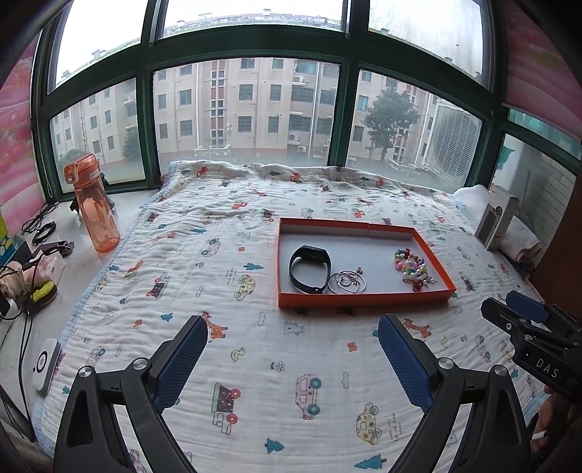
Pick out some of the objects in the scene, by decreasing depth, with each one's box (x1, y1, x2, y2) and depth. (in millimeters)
- orange shallow box: [277, 218, 456, 308], 420 mm
- black fitness band: [289, 245, 331, 294], 367 mm
- colorful bead bracelet: [394, 248, 436, 292], 365 mm
- silver bracelet: [327, 270, 366, 295], 347 mm
- white patterned blanket: [33, 161, 544, 473], 208 mm

